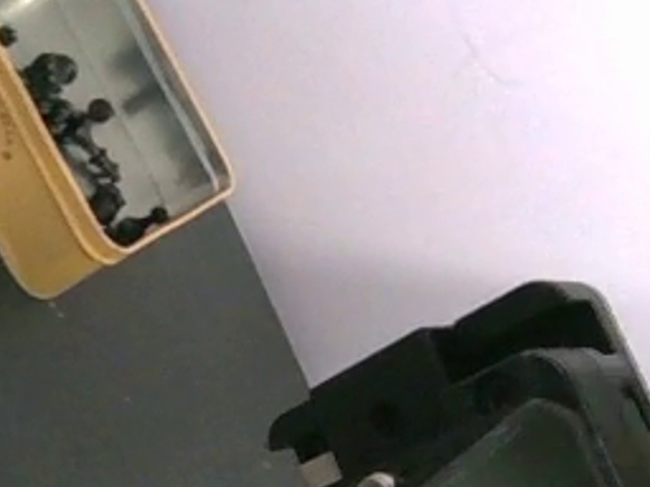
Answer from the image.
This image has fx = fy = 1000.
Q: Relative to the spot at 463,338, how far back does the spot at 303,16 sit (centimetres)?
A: 59.8 cm
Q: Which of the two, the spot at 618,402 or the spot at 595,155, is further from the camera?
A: the spot at 595,155
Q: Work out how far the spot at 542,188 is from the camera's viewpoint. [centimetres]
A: 72.6 cm
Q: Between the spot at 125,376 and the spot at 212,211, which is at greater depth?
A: the spot at 212,211
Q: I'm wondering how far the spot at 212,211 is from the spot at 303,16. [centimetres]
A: 16.3 cm
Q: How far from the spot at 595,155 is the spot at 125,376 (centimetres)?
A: 36.1 cm
